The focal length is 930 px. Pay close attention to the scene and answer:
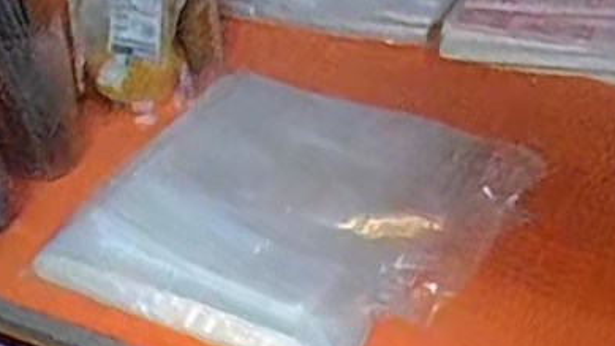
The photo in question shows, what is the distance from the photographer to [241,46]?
1.114 meters

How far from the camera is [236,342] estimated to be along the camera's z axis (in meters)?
0.690

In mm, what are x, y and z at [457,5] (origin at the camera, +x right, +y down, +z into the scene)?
(156, -175, 988)

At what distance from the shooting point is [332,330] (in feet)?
2.191

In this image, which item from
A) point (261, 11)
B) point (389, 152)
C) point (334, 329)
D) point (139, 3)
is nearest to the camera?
point (334, 329)

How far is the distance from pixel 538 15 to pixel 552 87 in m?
0.078

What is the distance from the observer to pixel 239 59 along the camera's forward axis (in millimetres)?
1123

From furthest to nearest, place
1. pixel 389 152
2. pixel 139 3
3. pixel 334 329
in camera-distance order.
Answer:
pixel 139 3 → pixel 389 152 → pixel 334 329

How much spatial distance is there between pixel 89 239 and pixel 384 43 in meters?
0.441

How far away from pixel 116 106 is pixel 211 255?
0.268m

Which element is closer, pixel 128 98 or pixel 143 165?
pixel 143 165

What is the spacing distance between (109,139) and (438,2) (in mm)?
387

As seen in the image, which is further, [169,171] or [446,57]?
[446,57]

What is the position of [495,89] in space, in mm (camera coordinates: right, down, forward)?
(204, -91, 1026)

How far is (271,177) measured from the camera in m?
0.832

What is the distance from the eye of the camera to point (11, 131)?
2.827 ft

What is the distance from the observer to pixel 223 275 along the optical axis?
721 mm

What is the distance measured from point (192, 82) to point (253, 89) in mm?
95

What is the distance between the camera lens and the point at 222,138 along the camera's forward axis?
34.44 inches

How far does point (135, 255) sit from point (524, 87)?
1.591ft

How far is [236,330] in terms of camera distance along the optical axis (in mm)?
689

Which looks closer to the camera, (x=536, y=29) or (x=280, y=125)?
(x=280, y=125)

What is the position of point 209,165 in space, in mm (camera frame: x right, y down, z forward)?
(-89, -7, 841)
